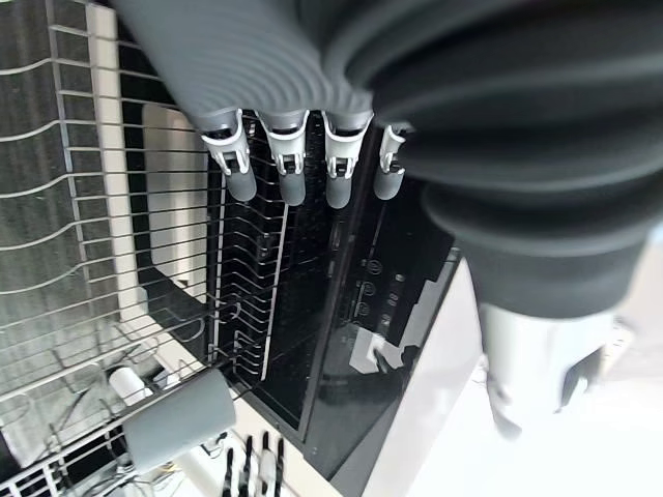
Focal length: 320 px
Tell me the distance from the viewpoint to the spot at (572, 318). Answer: 3.9in.
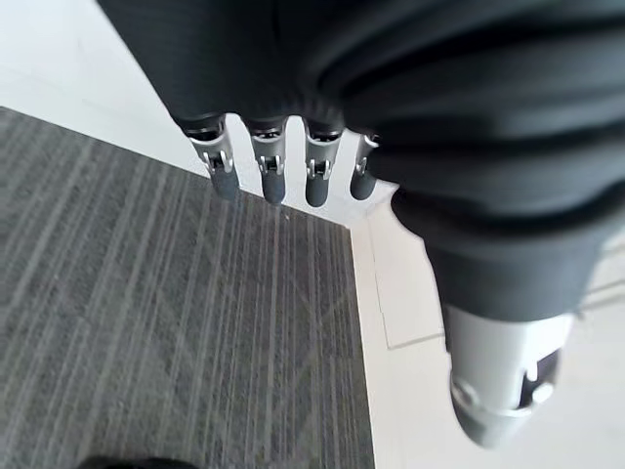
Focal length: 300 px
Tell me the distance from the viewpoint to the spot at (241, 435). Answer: 21.7in.
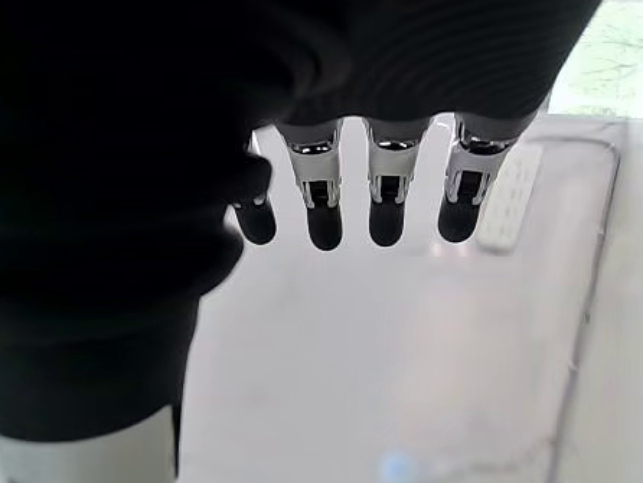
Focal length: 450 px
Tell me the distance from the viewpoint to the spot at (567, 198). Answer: 31.6in.
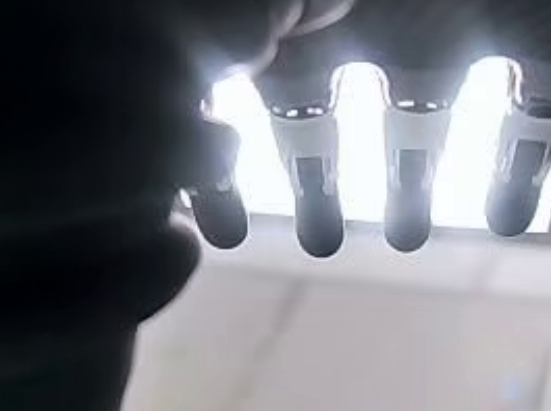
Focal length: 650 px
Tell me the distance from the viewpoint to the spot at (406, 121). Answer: 5.1in.
